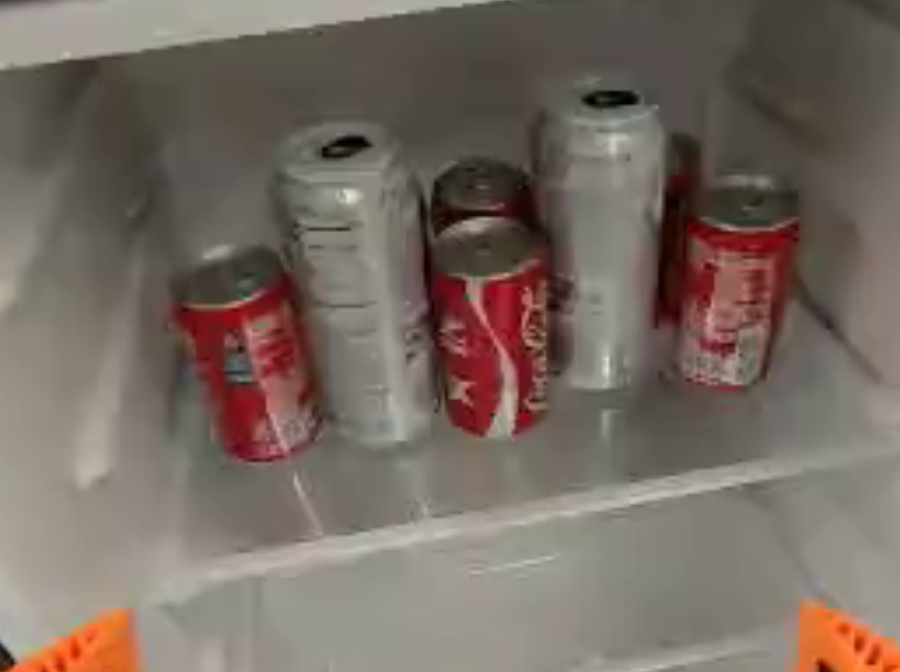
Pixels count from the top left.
What's the actual width across the outer can at pixel 246,355? Answer in m.
=> It measures about 0.054 meters.
How far does the outer can at pixel 246,355 extend at its longest? Answer in m.
=> It's about 0.109 meters long.
Guess how far the outer can at pixel 246,355 is from the lens. Answer in m.
=> The outer can at pixel 246,355 sits about 0.401 meters away.
Quick check: how far is the outer can at pixel 246,355 from the shelf at pixel 537,477? Answer in m.
=> Straight line: 0.157 meters.
